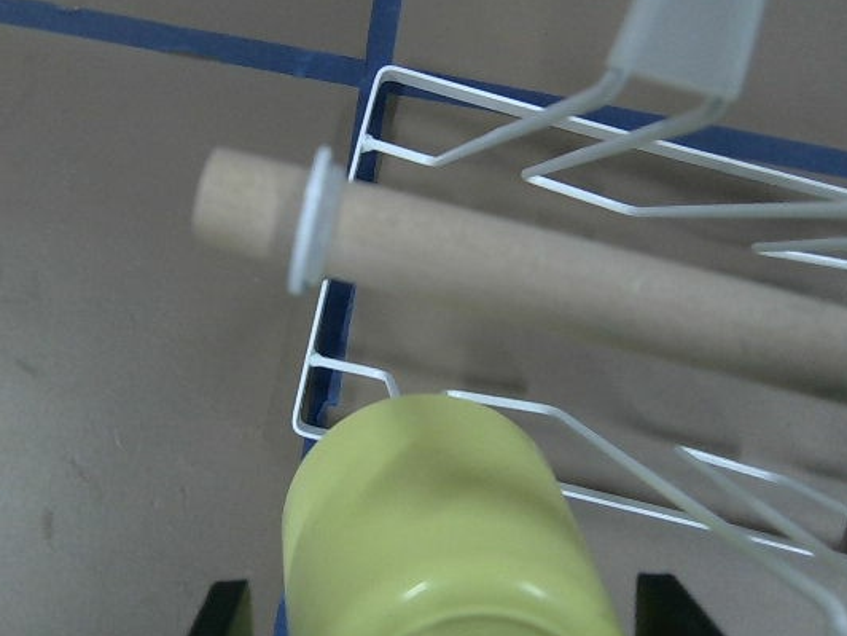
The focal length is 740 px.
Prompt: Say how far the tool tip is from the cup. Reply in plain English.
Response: The Euclidean distance from the gripper fingertips to the cup is 4.5 centimetres.

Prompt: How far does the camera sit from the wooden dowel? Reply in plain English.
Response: Measured from the camera, the wooden dowel is 9.7 centimetres away.

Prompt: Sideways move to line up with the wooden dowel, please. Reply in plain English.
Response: In the left-right direction, the wooden dowel is displaced from the claw by 1.5 centimetres right.

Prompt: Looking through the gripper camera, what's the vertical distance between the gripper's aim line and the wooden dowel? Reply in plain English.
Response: In the wrist camera image, the vertical offset of the wooden dowel from the gripper's pointing line is 7.0 centimetres up.

